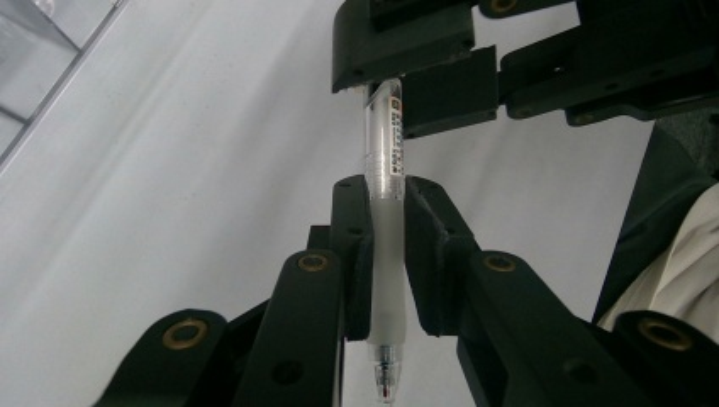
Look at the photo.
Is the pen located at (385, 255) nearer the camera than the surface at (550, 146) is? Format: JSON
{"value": true}

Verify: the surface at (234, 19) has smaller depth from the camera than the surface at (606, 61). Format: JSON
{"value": false}

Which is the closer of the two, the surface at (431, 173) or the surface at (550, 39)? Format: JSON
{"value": "surface at (550, 39)"}

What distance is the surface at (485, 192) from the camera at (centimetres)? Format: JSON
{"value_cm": 20.5}

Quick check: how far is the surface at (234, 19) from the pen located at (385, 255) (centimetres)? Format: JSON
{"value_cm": 16.5}

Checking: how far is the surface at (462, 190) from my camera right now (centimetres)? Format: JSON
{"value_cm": 20.3}

